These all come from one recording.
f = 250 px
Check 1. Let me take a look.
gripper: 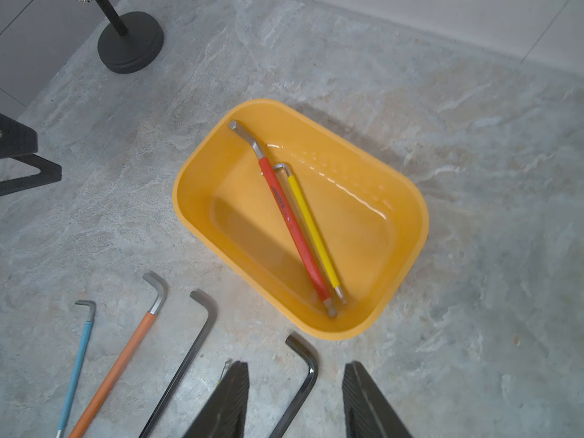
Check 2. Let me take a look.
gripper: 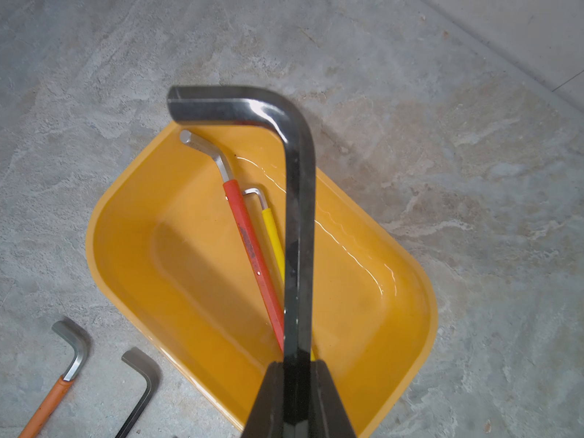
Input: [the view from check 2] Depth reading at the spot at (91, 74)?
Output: 0.278 m
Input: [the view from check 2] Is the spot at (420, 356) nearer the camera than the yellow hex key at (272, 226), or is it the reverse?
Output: the spot at (420, 356)
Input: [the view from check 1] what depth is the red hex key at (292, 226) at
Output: 0.296 m
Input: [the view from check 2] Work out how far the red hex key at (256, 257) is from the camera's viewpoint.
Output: 0.232 m
